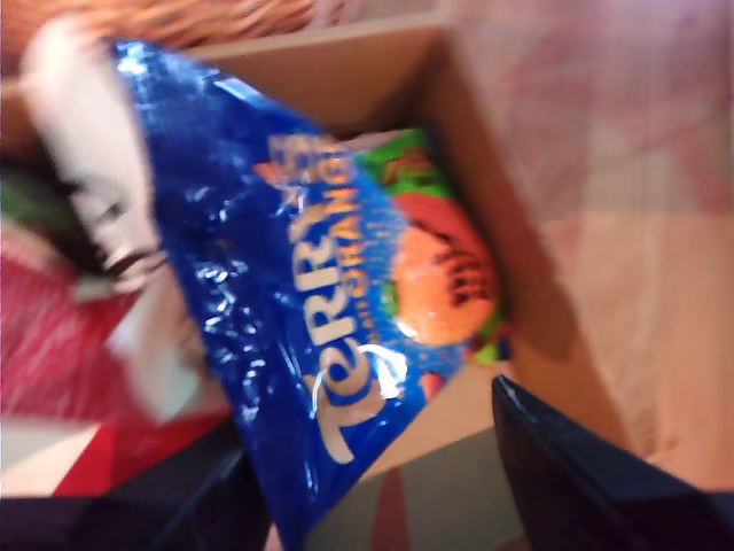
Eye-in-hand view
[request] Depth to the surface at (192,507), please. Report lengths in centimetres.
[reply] 7.9 centimetres from the camera.
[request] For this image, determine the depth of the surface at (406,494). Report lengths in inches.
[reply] Approximately 8.0 inches.
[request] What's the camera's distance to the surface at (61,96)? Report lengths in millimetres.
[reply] That's 141 millimetres.
